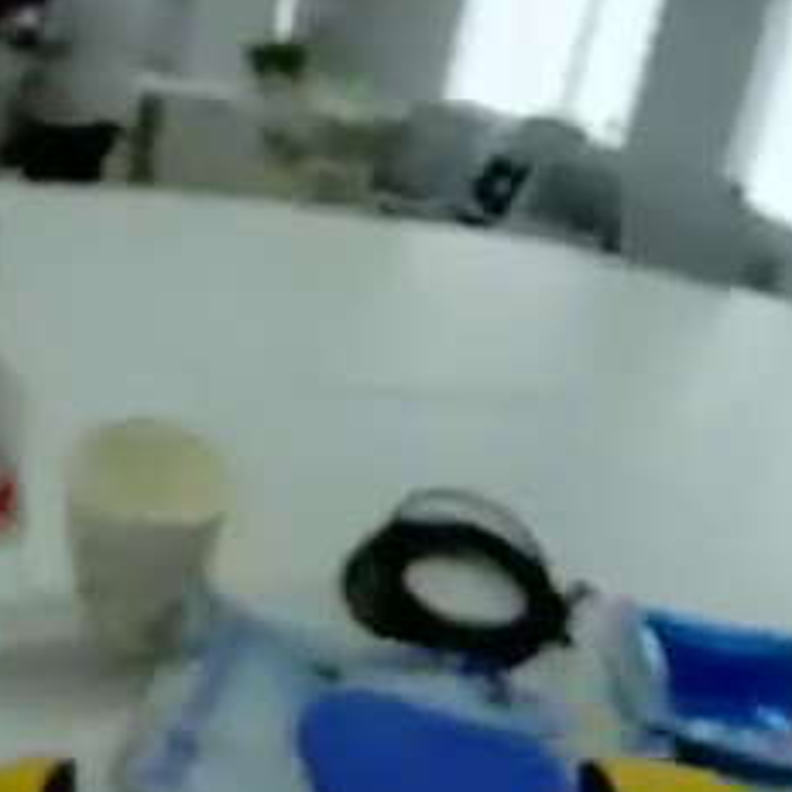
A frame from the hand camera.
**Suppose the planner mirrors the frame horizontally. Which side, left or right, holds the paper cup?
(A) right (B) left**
A

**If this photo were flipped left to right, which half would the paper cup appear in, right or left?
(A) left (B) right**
B

